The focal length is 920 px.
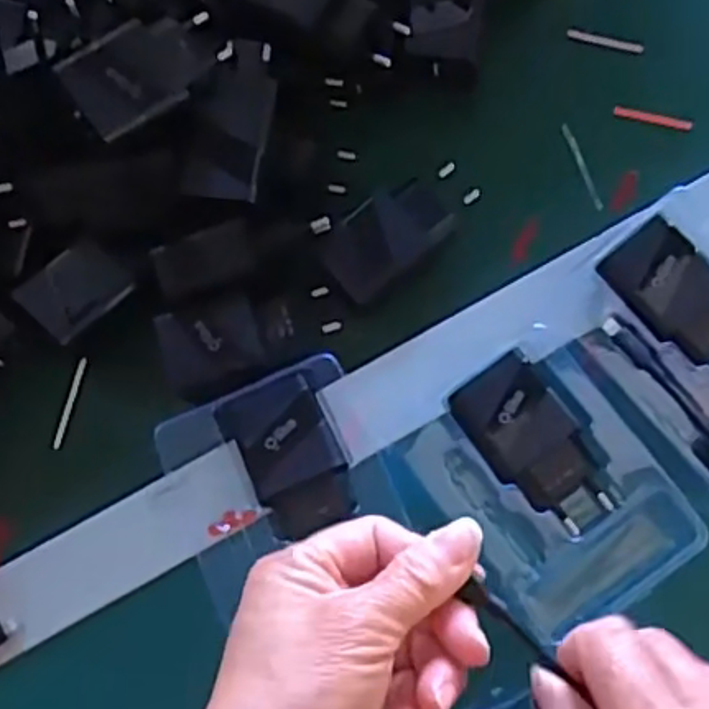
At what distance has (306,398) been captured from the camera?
0.403 metres

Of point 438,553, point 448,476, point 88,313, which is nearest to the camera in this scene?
point 438,553

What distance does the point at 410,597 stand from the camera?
295 millimetres

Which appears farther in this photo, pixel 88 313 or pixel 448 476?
pixel 88 313

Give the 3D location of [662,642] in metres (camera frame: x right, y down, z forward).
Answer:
(0.101, 0.094, 0.291)

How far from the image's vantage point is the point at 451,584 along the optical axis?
11.99 inches

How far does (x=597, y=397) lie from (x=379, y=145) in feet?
0.550

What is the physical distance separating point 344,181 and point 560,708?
26.9 cm

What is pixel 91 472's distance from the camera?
444 millimetres

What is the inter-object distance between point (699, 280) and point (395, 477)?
16.3 cm

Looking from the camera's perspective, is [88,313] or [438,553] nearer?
[438,553]

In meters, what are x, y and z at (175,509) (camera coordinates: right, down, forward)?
(-0.083, 0.072, 0.427)

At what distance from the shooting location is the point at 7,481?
443 millimetres

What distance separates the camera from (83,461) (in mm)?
446

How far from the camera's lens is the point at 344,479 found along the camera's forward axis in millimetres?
396

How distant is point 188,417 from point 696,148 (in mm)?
282

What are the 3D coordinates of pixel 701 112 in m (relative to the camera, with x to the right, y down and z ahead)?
(0.177, -0.123, 0.467)

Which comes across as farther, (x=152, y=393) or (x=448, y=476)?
(x=152, y=393)

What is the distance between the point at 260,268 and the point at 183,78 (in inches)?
3.55

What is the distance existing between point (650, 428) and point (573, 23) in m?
0.223

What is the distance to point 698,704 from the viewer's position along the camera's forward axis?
10.20 inches

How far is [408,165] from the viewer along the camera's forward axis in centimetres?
45.4

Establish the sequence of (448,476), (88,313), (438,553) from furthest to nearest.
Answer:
1. (88,313)
2. (448,476)
3. (438,553)
